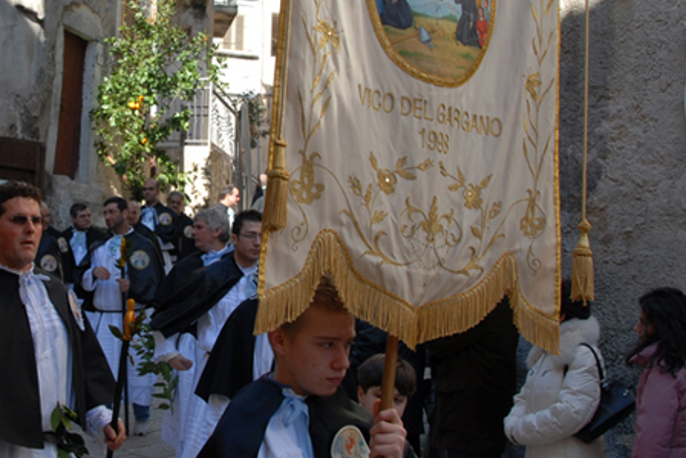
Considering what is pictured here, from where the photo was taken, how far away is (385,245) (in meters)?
3.21

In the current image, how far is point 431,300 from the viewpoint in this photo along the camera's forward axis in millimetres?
3338

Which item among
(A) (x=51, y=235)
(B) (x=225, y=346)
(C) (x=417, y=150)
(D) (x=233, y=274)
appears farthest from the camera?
(A) (x=51, y=235)

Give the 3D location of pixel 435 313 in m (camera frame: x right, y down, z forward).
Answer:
(0.26, 0.24, 3.34)

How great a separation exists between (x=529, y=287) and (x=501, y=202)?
0.31 meters

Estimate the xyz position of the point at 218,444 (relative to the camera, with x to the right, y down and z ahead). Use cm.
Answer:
(-30, 51, 267)

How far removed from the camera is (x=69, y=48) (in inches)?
613

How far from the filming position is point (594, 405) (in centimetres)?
539

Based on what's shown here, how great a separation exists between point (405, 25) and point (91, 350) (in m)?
1.83

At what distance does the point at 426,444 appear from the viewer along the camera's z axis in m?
7.79

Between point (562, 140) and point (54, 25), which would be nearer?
point (562, 140)

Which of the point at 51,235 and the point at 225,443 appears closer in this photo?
the point at 225,443

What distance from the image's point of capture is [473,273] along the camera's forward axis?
3484 millimetres

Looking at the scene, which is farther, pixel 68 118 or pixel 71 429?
pixel 68 118

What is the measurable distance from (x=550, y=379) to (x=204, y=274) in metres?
2.09

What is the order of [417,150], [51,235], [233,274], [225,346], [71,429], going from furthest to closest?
[51,235] → [233,274] → [225,346] → [71,429] → [417,150]

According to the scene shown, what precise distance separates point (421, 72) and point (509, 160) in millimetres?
455

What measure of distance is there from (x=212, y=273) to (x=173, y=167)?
1069 centimetres

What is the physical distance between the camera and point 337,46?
10.4ft

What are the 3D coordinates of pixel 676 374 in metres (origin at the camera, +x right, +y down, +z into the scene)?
(1.39, 0.61, 5.04)

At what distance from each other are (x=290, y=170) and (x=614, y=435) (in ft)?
12.2

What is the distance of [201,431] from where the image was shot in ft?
19.8

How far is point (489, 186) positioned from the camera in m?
3.54
